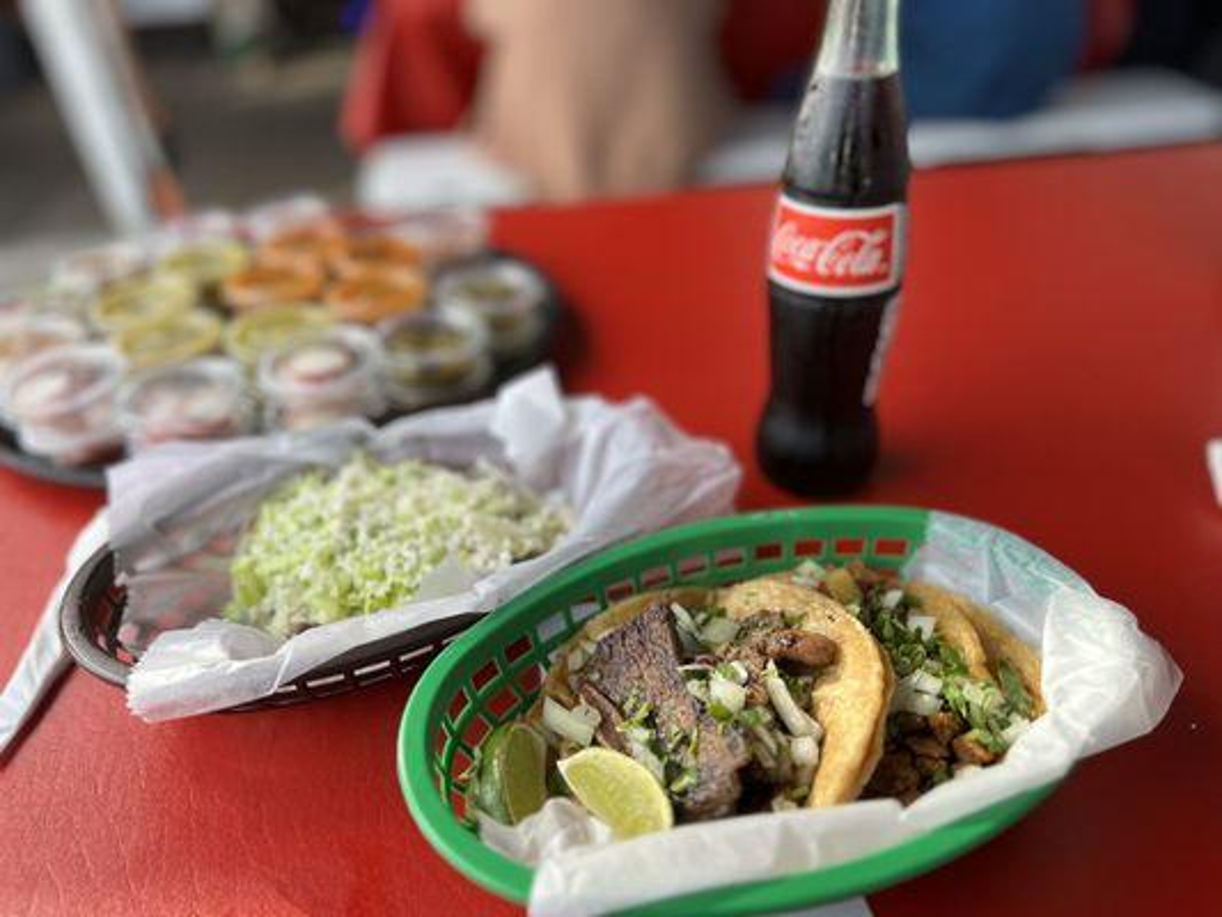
the chopped onion @ (787, 707) how wide
=> Looks like 0.7 cm.
Regardless of distance from the camera, is the clear plastic lid @ (186, 404) or the shredded cabbage bigger?
=> The shredded cabbage is the larger one.
distance from camera to the shredded cabbage?
=> That's 62.8 cm.
